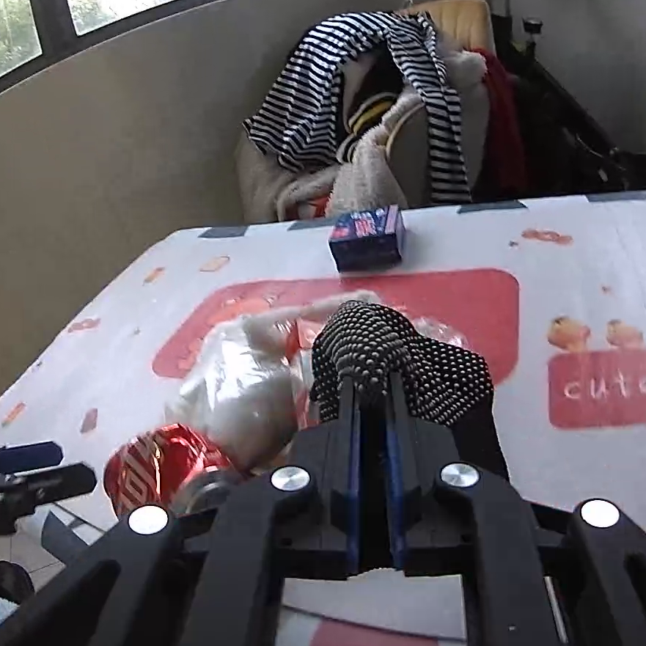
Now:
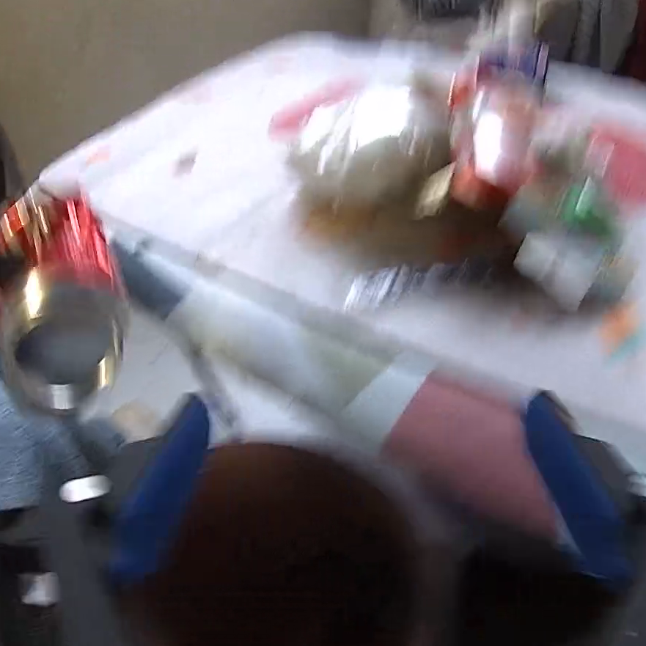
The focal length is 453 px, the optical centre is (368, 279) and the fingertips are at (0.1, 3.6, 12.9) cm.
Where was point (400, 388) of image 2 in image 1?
[300, 636]
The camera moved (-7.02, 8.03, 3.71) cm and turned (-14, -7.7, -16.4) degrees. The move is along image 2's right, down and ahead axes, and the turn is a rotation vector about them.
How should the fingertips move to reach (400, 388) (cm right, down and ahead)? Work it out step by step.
Same point in image 1: (300, 636)
Lens distortion: too large to triangulate
Depth by eye ~ 19.4 cm
Right of the camera = (x - centre x) * depth / focal length = (400 - 368) * 19.4 / 453 = 1.4 cm
Down from the camera = (y - centre y) * depth / focal length = (388 - 279) * 19.4 / 453 = 4.7 cm
From the fingertips = (right, down, depth) - fingertips = (1.4, 4.7, 19.4) - (0.1, 3.6, 12.9) = (1.3, 1.1, 6.5) cm
If I closed now, would that point be between the fingertips? no
